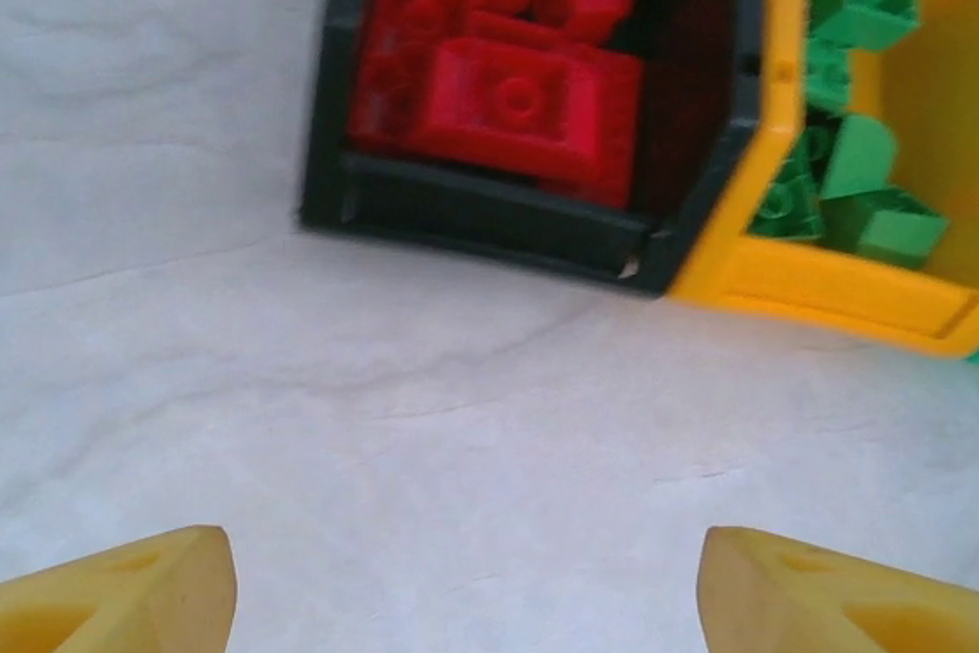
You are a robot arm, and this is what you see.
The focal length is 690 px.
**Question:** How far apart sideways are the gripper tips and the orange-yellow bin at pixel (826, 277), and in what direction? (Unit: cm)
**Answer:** 11.8 right

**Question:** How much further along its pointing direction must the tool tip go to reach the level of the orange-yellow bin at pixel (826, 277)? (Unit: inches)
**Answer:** 5.4

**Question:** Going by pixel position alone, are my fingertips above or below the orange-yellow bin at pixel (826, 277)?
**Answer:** below

